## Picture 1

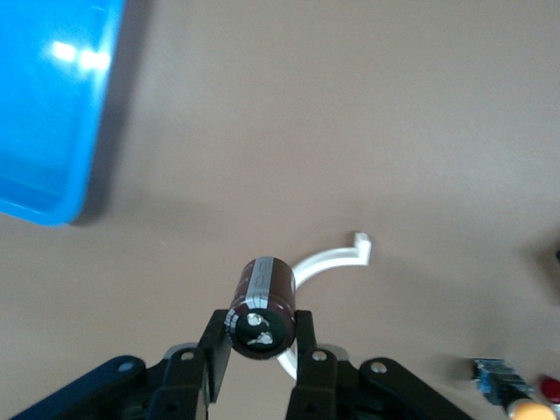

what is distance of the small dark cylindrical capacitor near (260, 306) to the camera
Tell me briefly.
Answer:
About 136 mm.
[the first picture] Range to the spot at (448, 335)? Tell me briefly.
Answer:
It's about 367 mm away.
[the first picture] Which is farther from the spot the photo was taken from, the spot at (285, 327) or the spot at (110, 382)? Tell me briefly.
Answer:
That's the spot at (285, 327).
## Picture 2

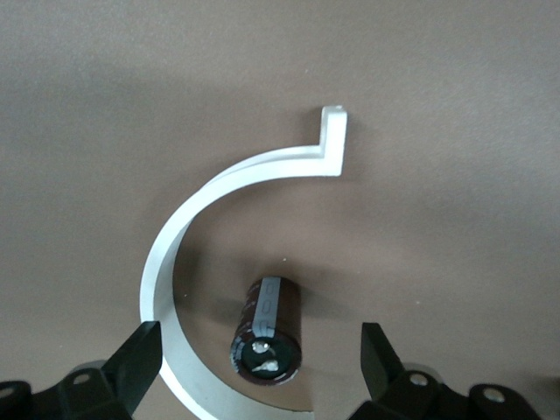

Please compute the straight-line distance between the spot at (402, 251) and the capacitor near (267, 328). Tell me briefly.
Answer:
Around 76 mm, point to point.
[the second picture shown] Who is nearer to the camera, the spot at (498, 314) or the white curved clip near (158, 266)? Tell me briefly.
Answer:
That's the white curved clip near (158, 266).
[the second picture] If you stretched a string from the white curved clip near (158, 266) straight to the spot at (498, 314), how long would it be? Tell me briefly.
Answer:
Somewhere around 169 mm.
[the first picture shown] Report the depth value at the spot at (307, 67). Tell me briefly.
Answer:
About 315 mm from the camera.
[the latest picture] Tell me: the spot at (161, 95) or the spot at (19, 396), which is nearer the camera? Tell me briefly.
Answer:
The spot at (19, 396) is nearer the lens.
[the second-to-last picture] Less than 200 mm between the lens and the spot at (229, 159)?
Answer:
no
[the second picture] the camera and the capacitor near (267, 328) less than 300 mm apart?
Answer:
yes
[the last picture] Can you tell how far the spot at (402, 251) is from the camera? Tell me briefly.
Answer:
165 mm.
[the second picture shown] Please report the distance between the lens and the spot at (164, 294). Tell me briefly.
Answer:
It's about 167 mm away.
